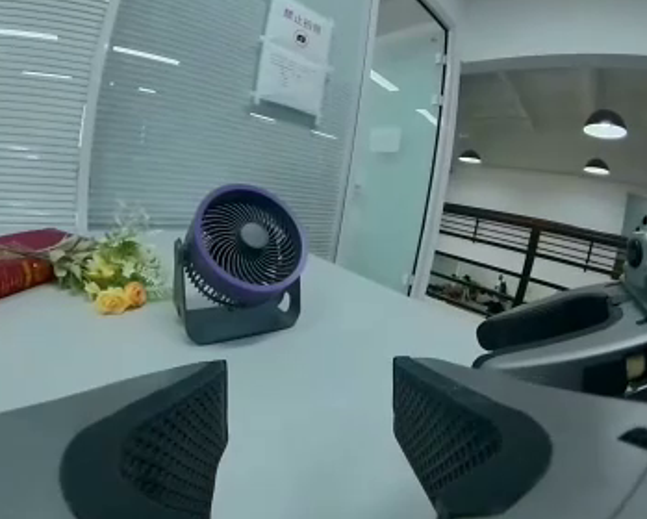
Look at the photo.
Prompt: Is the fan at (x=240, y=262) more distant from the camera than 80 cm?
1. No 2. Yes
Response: 1.

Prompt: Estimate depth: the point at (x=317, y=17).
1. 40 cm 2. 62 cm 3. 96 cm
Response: 3.

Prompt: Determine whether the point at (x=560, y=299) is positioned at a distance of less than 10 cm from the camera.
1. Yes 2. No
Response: 2.

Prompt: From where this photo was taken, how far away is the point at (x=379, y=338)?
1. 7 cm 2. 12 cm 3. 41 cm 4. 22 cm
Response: 3.

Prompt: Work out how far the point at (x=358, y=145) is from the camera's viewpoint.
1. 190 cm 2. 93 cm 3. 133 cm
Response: 3.

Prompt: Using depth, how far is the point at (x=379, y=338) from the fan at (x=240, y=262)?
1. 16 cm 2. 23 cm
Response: 2.

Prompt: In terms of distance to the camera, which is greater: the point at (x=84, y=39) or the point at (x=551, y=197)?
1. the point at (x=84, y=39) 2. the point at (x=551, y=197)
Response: 2.

